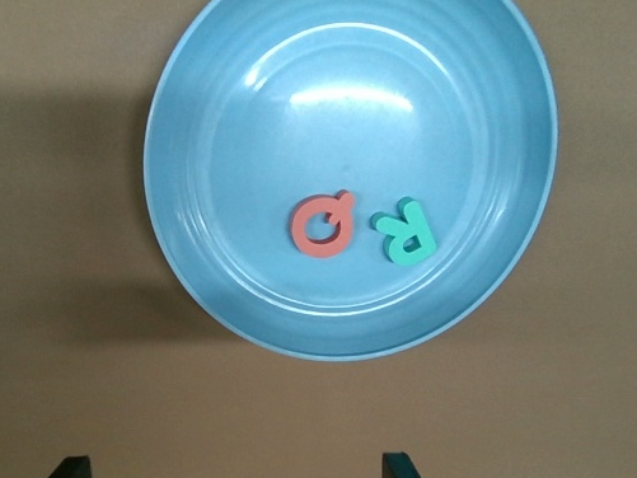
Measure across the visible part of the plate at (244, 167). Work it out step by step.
Physical size ≈ 19.6 cm
Edge pixels: (144, 167), (553, 167)
Apparent size = 553 - 144 = 409 px
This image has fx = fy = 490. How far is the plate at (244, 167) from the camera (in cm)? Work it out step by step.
Distance = focal length · physical size / apparent size = 490 · 19.6 / 409 = 23.5 cm
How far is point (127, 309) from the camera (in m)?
0.271
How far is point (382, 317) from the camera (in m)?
0.271
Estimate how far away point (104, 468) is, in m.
0.307
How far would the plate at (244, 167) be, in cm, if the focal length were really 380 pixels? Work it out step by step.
Distance = focal length · physical size / apparent size = 380 · 19.6 / 409 = 18.2 cm
